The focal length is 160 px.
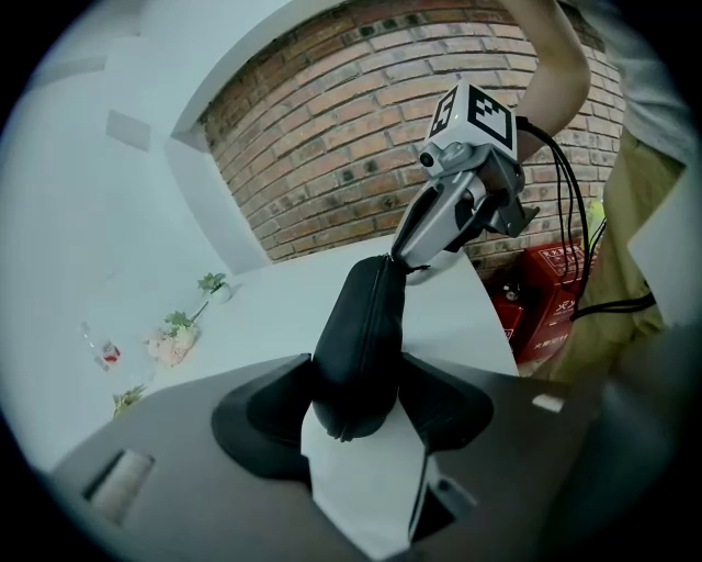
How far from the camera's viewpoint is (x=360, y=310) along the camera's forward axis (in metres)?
0.12

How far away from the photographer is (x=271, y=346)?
0.670ft

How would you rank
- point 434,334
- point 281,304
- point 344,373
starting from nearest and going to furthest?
point 344,373 < point 434,334 < point 281,304

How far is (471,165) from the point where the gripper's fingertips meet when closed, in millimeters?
179

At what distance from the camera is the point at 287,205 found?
0.57 m

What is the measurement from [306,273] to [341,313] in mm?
245

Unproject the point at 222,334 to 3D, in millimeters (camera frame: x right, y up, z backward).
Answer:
(-265, -117, -271)

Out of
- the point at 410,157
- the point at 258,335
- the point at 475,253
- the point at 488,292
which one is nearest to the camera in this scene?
the point at 258,335

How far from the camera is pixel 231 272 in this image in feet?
1.95

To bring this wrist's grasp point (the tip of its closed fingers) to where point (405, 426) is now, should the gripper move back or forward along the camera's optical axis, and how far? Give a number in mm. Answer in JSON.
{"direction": "back", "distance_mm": 20}

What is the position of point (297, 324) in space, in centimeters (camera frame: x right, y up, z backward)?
(-8.0, -6.9, -22.5)

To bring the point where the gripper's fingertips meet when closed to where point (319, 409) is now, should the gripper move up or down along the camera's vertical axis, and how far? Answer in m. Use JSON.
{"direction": "down", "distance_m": 0.041}

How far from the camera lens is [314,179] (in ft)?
1.63

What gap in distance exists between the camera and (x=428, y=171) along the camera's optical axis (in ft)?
0.55

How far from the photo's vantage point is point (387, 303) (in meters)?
0.12

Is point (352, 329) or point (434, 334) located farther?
point (434, 334)

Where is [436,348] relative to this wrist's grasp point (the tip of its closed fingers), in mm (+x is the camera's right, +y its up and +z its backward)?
(65, -11, -21)

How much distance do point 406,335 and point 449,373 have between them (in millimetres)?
81

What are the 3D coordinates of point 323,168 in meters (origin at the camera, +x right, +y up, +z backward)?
(-0.098, 0.344, -0.467)

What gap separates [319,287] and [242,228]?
617 mm

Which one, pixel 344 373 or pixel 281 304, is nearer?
pixel 344 373

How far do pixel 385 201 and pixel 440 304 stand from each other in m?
0.42

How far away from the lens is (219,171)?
0.53m

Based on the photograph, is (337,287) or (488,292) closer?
(337,287)

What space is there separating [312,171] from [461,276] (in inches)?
20.78

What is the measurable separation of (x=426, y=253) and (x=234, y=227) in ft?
2.53

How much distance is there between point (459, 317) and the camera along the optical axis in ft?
0.47
